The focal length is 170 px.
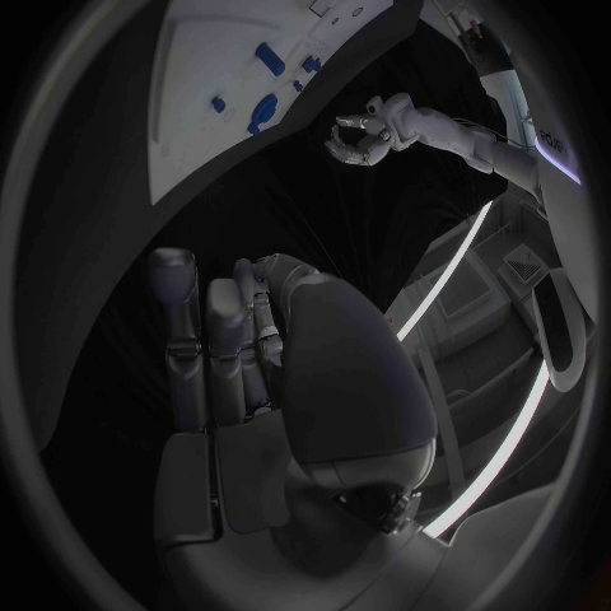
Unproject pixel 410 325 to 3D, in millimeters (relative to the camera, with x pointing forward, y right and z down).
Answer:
(1655, 1202, 180)

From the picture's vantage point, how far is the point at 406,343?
85.02 inches

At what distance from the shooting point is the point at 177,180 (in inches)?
7.81

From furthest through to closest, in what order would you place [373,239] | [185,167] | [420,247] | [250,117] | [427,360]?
[427,360] > [420,247] > [373,239] > [250,117] > [185,167]

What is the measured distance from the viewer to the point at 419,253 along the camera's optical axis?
1194 millimetres

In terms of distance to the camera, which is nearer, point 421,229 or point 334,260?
point 334,260

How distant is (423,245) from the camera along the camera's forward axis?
45.53 inches

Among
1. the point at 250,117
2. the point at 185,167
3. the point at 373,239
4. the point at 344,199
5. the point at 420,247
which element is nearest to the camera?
the point at 185,167

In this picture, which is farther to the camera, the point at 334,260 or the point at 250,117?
the point at 334,260

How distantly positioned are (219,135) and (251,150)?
23.7 centimetres

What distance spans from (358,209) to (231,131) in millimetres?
722

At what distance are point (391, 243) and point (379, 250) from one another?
11.3 cm

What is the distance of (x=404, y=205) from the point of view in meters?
0.90

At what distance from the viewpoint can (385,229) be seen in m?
0.93

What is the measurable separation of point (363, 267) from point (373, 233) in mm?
179

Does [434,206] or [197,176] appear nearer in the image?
[197,176]

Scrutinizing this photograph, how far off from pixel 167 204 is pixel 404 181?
114.2cm

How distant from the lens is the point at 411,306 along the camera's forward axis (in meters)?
2.67

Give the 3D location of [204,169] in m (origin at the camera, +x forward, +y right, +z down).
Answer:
(0.274, -0.195, -0.219)

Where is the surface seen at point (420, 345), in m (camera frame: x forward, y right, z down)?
(1.981, 1.632, 0.446)

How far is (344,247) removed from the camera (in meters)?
0.87

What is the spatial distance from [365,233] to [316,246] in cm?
32.3

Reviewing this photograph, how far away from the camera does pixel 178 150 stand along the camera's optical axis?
0.15 meters
